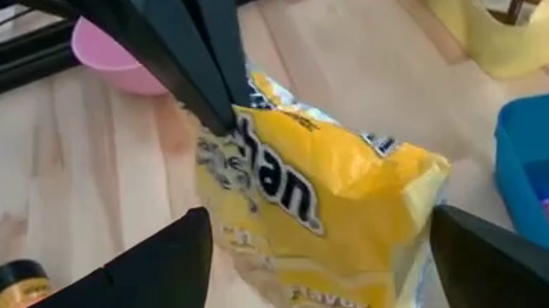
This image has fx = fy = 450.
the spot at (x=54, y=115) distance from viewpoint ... 19.7 inches
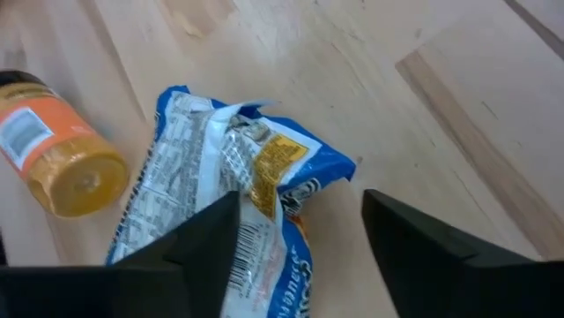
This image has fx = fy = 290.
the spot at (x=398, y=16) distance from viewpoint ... 4.8 inches
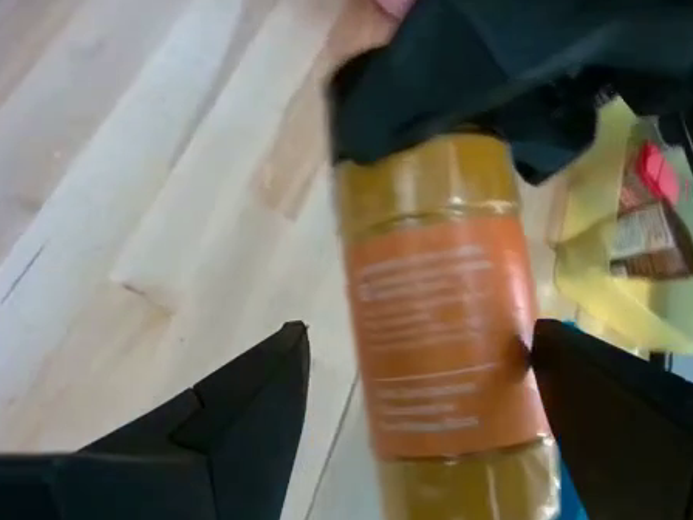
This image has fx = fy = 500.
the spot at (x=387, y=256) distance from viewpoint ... 4.3 inches
